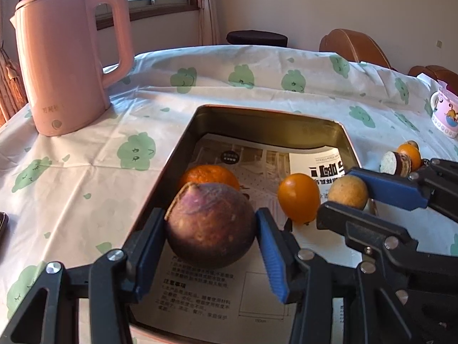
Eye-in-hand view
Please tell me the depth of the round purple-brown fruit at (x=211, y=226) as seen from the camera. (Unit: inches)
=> 4
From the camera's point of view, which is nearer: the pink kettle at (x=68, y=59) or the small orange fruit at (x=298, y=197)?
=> small orange fruit
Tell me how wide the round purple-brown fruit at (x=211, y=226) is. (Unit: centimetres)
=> 5
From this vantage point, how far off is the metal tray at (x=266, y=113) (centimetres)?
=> 21
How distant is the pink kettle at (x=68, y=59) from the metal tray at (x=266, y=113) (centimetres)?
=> 27
